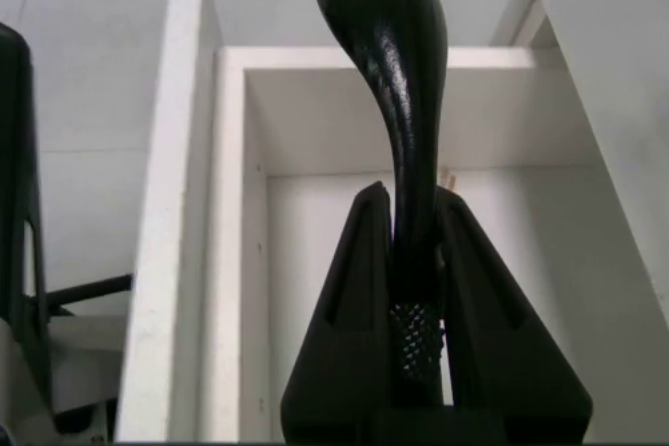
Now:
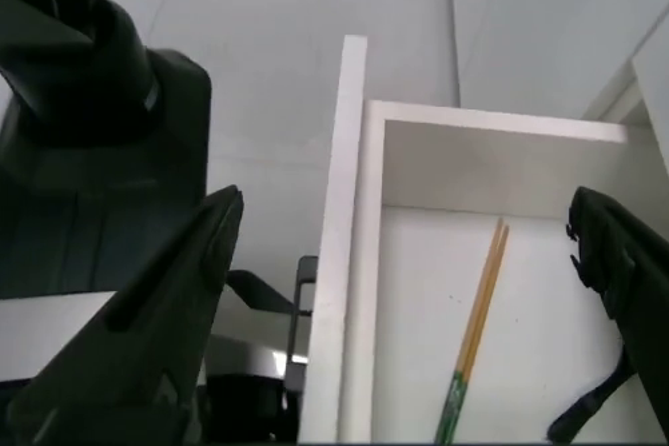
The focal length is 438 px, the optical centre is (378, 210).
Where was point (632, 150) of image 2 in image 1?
[542, 76]
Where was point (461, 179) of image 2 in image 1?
[358, 135]
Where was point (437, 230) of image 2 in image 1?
[343, 198]
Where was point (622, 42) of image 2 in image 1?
out of view
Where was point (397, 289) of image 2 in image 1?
[301, 272]
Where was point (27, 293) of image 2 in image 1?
out of view
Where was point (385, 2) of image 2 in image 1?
out of view
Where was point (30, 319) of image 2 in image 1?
out of view
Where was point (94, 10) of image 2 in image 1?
out of view
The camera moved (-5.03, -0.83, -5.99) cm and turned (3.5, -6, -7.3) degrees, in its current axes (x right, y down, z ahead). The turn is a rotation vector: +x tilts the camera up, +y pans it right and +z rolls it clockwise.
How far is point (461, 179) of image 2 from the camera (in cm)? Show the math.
Match in image 1: (358, 135)
Lens distortion: small
Without the rotation = (358, 135) rotated by (-3.5, 6, 7.3) degrees = (412, 163)
Parallax in x = 412 - 461 = -49 px
Pixels from centre = 412 - 378 = 34 px
Depth = (focal length * move right - pixels from centre * move ahead) / parallax = (438 * (-5.03) - 34 * (-5.99)) / (-49) = (-2203.14 - (-203.66)) / (-49) = -1999.48 / (-49) = 40.8 cm
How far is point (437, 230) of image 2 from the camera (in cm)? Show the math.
Match in image 1: (343, 198)
Lens distortion: small
Without the rotation = (343, 198) rotated by (-3.5, 6, 7.3) degrees = (389, 223)
Parallax in x = 389 - 437 = -48 px
Pixels from centre = 389 - 378 = 11 px
Depth = (focal length * move right - pixels from centre * move ahead) / parallax = (438 * (-5.03) - 11 * (-5.99)) / (-48) = (-2203.14 - (-65.89)) / (-48) = -2137.25 / (-48) = 44.5 cm
